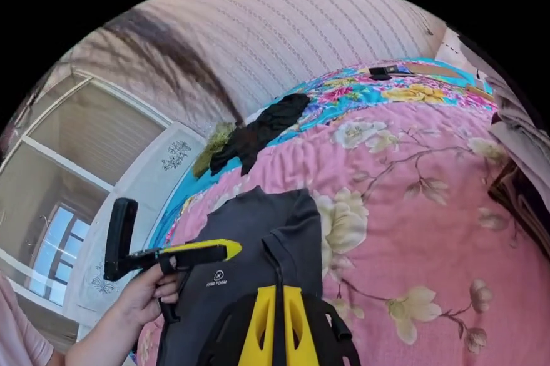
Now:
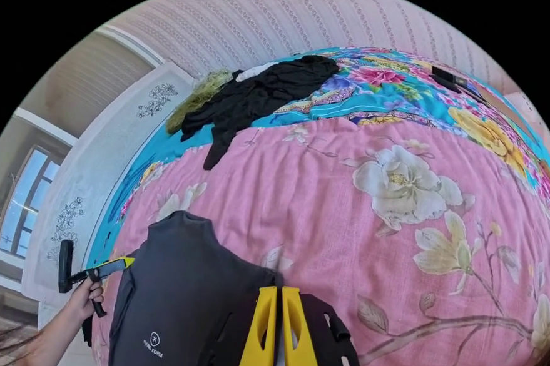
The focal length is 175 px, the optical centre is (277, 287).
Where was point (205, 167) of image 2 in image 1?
[243, 174]
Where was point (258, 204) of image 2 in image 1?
[285, 170]
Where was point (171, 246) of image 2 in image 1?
[230, 214]
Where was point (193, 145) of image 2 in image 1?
[226, 171]
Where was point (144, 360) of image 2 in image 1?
[207, 296]
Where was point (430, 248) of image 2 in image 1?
[375, 145]
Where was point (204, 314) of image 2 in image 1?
[263, 228]
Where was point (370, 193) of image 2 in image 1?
[340, 143]
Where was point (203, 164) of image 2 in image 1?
[240, 174]
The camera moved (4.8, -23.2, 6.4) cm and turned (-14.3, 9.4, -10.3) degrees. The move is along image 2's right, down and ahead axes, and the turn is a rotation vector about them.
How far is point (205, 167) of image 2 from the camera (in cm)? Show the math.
Match in image 1: (243, 174)
Lens distortion: too large to triangulate
Estimated depth ≈ 29.8 cm
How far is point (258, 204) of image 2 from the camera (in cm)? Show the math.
Match in image 1: (285, 170)
Lens distortion: too large to triangulate
Estimated depth ≈ 21.2 cm
